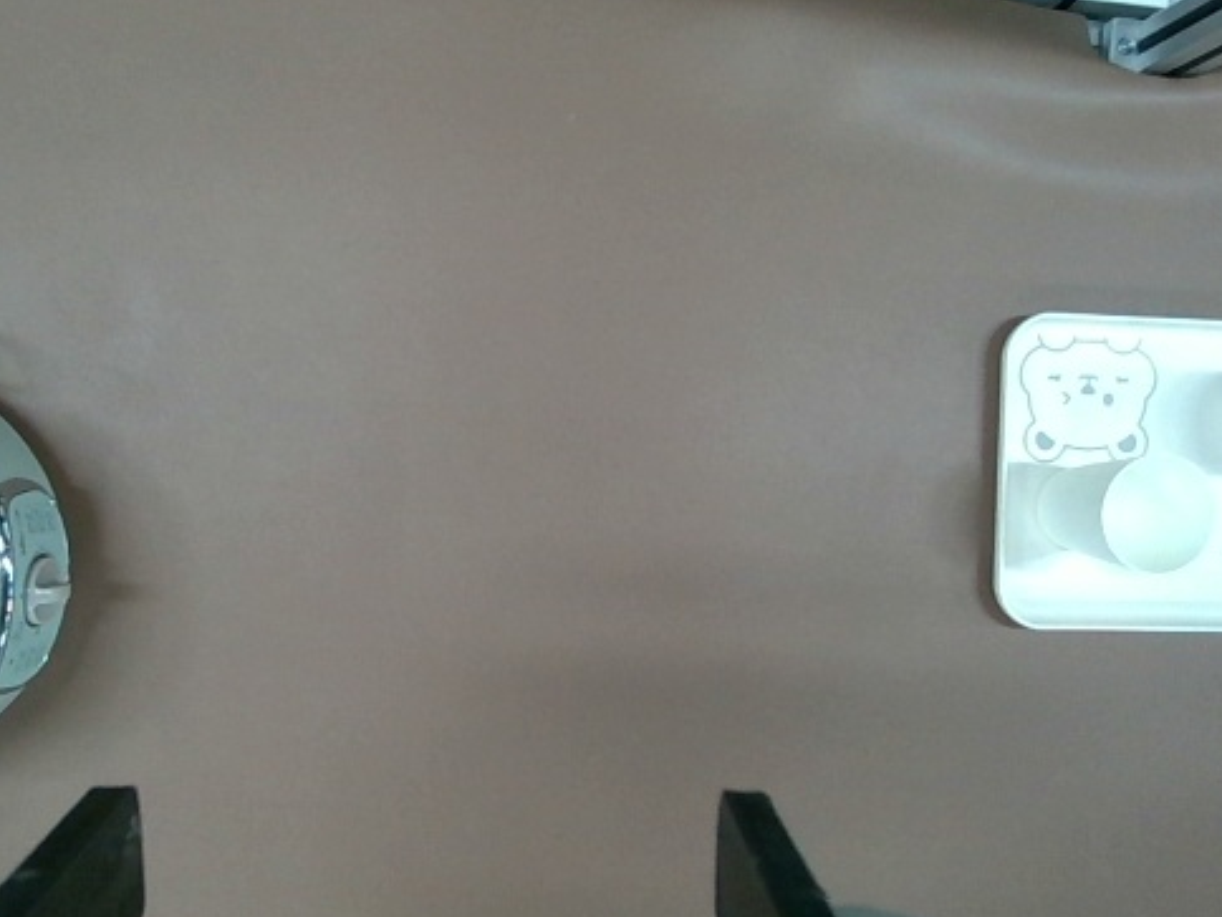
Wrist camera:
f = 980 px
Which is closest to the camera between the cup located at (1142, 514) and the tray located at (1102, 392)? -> the cup
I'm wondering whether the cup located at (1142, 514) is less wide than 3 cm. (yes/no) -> no
